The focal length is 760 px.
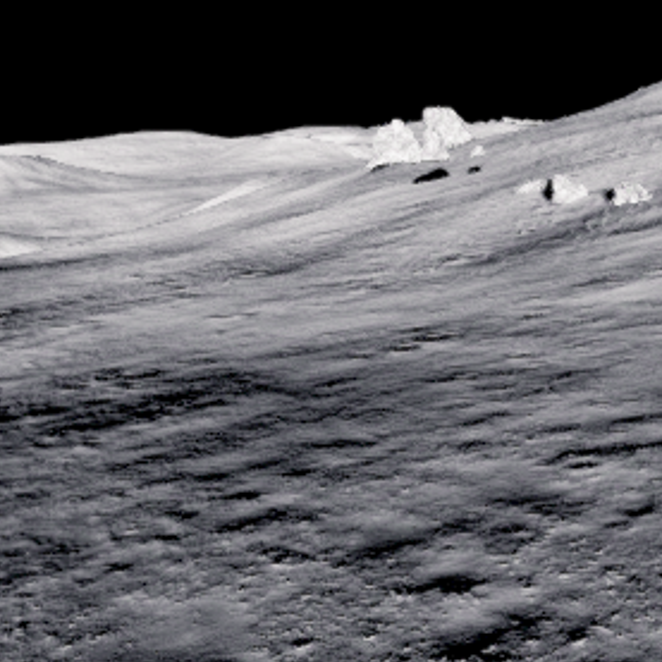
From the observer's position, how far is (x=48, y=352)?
2802cm

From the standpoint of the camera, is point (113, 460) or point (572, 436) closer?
point (572, 436)

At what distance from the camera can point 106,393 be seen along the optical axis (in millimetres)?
19699

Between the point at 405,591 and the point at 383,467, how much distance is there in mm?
3489

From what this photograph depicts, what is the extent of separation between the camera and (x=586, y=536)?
7596mm

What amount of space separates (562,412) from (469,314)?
30.1 feet

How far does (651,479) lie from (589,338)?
23.9 ft

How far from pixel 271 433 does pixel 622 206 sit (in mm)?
23492

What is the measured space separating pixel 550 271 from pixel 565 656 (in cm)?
1923

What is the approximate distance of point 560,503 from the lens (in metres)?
8.45

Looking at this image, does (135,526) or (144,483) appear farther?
(144,483)

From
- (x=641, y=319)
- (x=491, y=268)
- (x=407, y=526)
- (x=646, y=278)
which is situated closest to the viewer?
(x=407, y=526)

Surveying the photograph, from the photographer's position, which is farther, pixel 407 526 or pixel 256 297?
pixel 256 297

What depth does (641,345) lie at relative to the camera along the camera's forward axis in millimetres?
14084

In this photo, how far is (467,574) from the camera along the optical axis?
7.36 metres

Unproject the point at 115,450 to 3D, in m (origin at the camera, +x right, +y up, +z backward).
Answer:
(-3.71, -2.11, -14.25)

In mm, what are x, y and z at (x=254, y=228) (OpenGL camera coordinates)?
(-5630, 8033, -60780)

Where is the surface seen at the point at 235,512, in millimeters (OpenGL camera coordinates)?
(-1165, -2330, -10131)

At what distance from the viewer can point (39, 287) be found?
52910 millimetres

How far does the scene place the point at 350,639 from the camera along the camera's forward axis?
6695 mm

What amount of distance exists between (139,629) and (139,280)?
40.2 m

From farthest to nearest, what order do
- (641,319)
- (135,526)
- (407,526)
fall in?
(641,319) → (135,526) → (407,526)

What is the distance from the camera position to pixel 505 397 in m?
12.7
